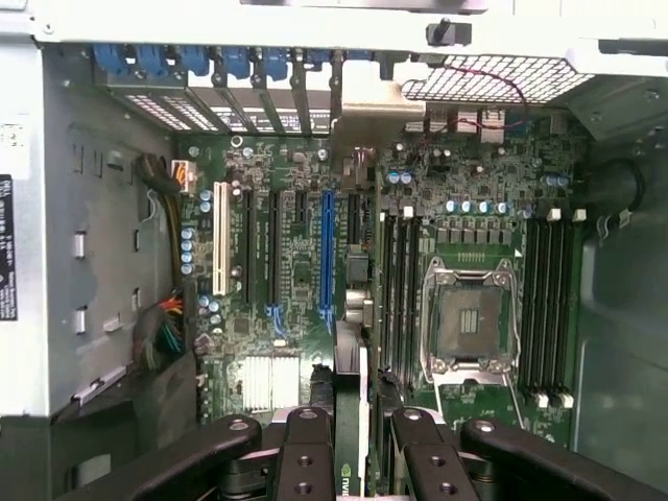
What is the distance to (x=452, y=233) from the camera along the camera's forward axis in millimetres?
321

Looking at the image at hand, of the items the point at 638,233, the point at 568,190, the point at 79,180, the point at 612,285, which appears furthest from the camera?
the point at 568,190

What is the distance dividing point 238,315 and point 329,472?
25.8cm

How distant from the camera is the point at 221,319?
327mm

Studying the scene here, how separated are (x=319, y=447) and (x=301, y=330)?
0.241 metres

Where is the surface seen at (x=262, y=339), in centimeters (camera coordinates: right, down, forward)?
(-5.6, 6.7, 32.8)

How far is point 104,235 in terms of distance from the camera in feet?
0.747

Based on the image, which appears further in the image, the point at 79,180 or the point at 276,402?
the point at 276,402

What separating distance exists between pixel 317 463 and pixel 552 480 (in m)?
0.048

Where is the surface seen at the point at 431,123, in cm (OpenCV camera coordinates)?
(7.3, -9.7, 30.3)

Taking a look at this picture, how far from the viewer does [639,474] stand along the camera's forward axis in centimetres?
26.5

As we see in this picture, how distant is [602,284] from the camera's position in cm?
30.8

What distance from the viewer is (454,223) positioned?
1.070 ft

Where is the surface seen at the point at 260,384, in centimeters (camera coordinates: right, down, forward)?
(-5.8, 10.3, 32.8)

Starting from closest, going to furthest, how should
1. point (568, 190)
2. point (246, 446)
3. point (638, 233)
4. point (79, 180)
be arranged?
1. point (246, 446)
2. point (79, 180)
3. point (638, 233)
4. point (568, 190)

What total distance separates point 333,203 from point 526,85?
15.2 centimetres

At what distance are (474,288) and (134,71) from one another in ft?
0.899

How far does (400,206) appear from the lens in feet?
1.052

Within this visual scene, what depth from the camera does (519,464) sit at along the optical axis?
89mm

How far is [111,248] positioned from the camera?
236mm

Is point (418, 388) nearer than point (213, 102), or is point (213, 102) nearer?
point (213, 102)

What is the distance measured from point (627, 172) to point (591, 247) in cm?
6.5
